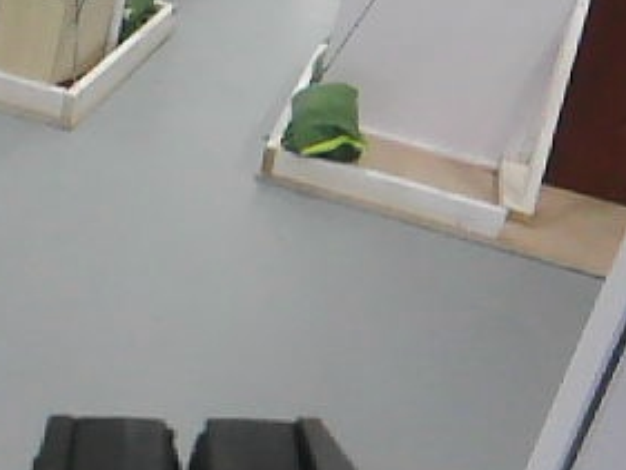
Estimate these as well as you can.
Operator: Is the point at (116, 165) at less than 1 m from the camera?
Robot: no
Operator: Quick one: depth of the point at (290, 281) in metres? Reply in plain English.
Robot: Maybe 2.34 m.
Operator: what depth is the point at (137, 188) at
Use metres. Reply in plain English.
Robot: About 2.56 m.
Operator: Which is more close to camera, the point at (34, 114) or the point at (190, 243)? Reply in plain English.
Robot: the point at (190, 243)
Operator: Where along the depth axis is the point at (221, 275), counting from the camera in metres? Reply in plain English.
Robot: Depth: 2.29 m.
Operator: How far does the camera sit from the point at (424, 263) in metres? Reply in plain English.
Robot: Its depth is about 2.58 m.
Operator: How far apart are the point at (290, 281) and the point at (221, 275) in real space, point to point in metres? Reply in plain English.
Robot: Roughly 0.15 m.
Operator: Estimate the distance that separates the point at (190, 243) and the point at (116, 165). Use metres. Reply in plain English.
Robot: Close to 0.39 m.
